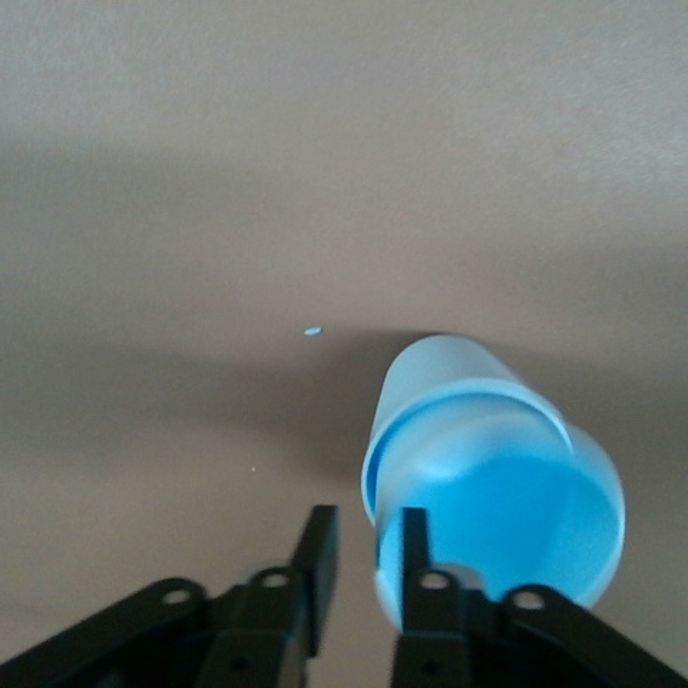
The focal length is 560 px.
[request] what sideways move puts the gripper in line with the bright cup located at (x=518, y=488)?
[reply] right: 4.3 centimeters
